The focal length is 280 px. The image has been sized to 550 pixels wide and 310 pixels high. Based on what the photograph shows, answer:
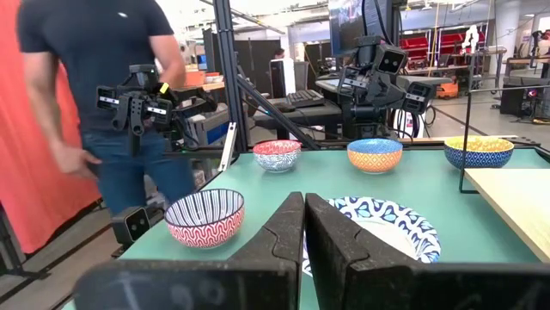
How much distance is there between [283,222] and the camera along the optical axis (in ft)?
0.254

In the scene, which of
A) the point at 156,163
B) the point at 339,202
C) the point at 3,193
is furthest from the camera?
the point at 3,193

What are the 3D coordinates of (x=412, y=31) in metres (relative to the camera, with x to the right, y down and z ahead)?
(2.100, -1.931, 4.256)

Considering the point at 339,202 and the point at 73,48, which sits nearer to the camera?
the point at 339,202

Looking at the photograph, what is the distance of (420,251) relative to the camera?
12.49 inches

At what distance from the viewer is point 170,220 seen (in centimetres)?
39.8

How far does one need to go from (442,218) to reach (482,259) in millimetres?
94

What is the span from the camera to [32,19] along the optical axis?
73.8cm

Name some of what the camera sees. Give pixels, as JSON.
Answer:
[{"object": "person", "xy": [94, 83]}]

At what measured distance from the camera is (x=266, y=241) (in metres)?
0.066

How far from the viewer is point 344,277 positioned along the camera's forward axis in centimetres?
5.9

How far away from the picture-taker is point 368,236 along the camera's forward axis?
0.227ft

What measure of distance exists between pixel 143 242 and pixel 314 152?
0.487 metres

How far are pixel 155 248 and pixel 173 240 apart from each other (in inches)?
1.04

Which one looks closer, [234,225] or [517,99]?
[234,225]

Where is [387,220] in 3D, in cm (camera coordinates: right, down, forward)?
(15.5, 9.1, 39.0)

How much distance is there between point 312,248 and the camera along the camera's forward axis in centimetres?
8.7

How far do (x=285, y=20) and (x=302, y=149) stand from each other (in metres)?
3.706
